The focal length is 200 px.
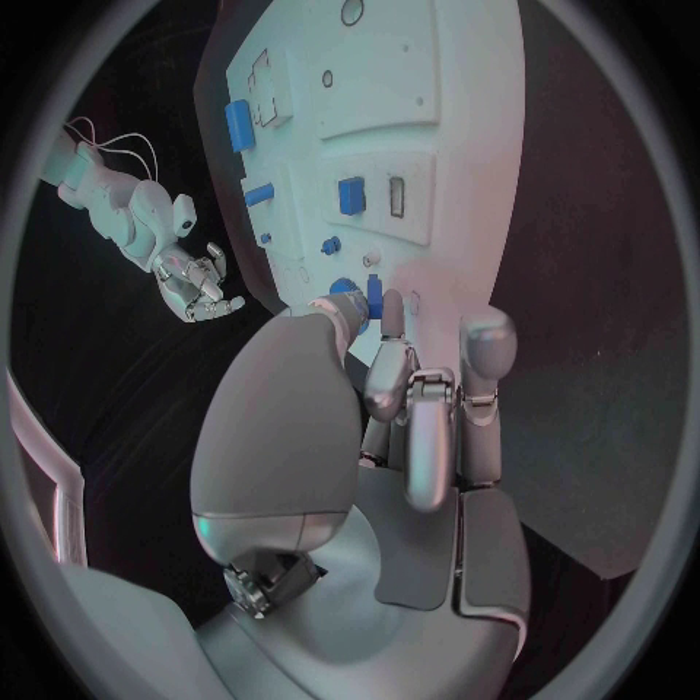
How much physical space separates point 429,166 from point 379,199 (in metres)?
0.04

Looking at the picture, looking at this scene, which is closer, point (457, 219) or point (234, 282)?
point (457, 219)

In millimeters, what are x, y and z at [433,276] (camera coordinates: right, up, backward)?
(63, 46, -142)

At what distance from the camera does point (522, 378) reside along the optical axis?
123 mm

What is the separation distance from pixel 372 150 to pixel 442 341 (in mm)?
141

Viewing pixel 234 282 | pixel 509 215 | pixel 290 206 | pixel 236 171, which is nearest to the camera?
pixel 509 215

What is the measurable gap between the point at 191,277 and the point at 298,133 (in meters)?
0.21

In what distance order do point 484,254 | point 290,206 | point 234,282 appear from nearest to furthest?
1. point 484,254
2. point 290,206
3. point 234,282

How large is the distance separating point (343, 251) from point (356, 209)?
0.06 m

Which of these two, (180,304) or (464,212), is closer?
(464,212)

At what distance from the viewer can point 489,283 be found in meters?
0.11

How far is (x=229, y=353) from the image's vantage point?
2.940ft

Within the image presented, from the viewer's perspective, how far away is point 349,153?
0.13 m

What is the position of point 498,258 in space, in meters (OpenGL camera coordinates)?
(0.093, 0.047, -0.100)

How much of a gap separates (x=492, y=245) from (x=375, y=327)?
0.14 metres

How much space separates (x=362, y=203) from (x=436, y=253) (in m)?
0.07

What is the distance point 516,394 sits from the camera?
13.3cm

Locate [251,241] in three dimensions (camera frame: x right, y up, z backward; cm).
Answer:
(-23.8, 20.5, -40.2)

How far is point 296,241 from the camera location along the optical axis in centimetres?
24.2

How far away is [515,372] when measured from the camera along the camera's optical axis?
4.99 inches

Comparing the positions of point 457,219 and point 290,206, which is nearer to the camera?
point 457,219

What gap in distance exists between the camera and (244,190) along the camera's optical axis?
265mm

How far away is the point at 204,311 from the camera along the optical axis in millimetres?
273
